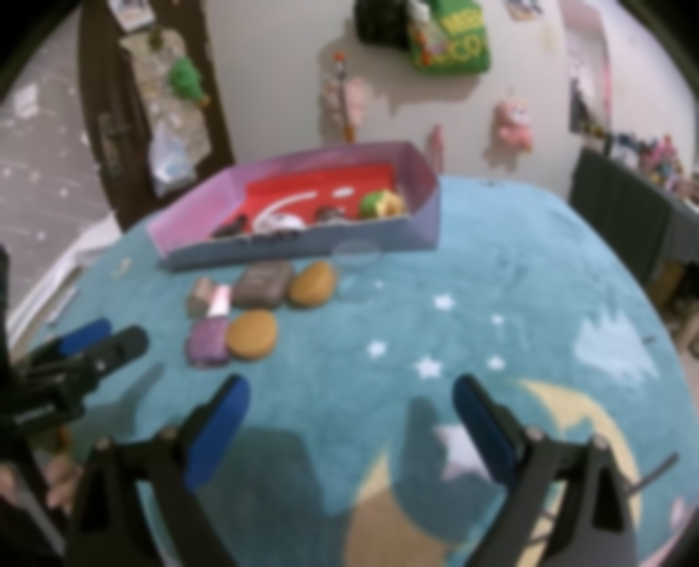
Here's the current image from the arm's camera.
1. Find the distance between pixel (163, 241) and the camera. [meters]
~0.263 meters
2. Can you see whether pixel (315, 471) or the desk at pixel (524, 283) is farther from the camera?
The desk at pixel (524, 283)
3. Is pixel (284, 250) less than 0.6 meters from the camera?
Yes
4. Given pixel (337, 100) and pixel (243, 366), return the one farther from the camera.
Pixel (337, 100)
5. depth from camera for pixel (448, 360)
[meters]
~0.151 meters
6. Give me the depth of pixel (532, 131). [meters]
~0.836 meters
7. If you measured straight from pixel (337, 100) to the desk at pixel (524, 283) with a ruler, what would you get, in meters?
~1.116 meters
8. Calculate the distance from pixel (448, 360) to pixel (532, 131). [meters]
~1.333 meters
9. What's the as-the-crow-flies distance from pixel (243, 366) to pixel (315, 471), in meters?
~0.088 meters
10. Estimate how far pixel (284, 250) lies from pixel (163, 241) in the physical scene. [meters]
~0.169 meters
